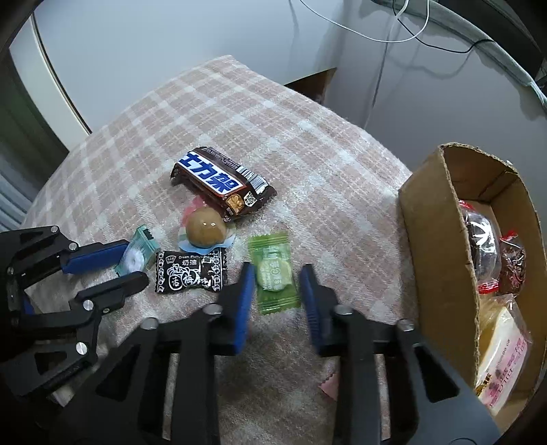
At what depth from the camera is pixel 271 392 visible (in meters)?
0.09

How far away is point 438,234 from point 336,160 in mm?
99

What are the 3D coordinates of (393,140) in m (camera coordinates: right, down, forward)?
(0.347, -0.222, 0.518)

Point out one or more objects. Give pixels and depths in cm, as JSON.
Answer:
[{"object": "green candy", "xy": [275, 274], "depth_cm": 12.0}]

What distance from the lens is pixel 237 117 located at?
183 millimetres

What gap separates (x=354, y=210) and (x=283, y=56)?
396 millimetres

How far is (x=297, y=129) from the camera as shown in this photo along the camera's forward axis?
176 mm

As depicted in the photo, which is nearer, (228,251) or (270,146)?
(228,251)

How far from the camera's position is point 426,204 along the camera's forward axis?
0.11 m

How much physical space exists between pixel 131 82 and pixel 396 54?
0.55 metres

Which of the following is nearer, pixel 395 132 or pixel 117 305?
pixel 117 305

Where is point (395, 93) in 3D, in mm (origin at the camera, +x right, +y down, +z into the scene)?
(317, -322, 419)

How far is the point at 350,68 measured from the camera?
464 mm

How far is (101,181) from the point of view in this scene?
151 mm

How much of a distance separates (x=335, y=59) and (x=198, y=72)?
17.18 inches

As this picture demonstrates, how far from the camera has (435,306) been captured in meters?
0.09

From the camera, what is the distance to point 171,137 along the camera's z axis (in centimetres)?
17.3

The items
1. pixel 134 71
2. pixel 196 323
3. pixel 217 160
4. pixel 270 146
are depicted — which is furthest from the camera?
pixel 134 71
